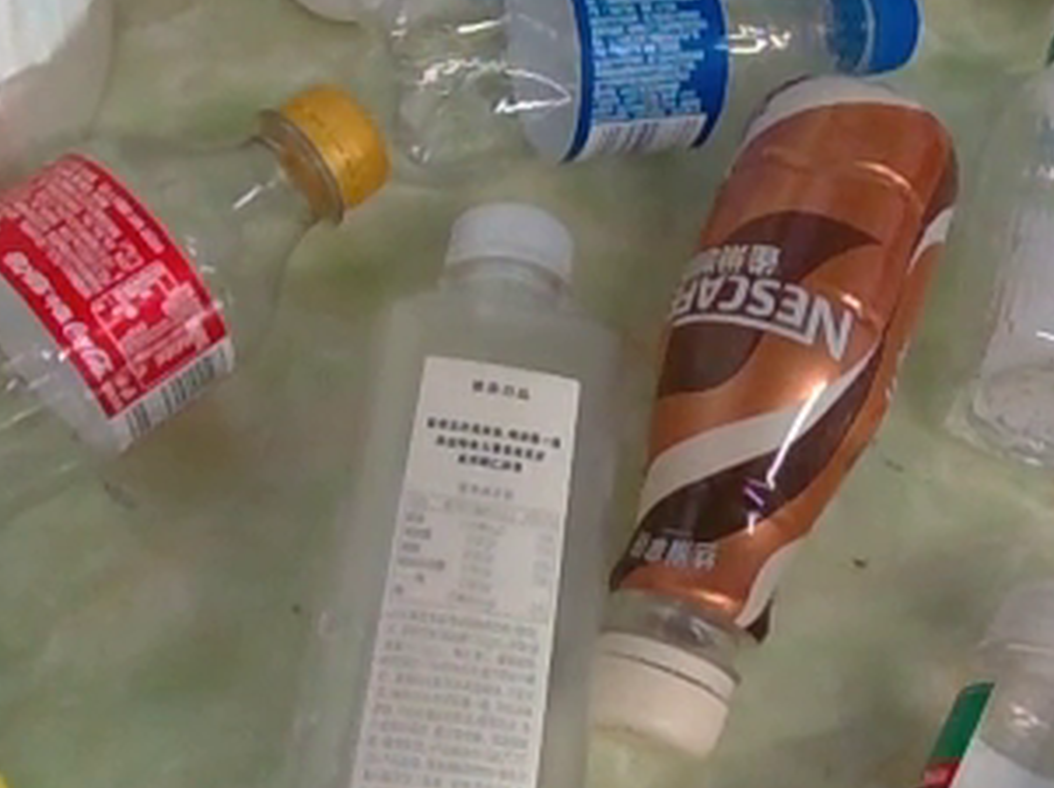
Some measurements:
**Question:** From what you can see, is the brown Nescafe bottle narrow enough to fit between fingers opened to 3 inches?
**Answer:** Yes.

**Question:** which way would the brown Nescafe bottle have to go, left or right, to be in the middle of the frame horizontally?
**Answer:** Left.

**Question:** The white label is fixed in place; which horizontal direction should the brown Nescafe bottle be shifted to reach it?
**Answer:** Left.

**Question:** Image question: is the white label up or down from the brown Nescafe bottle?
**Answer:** Down.

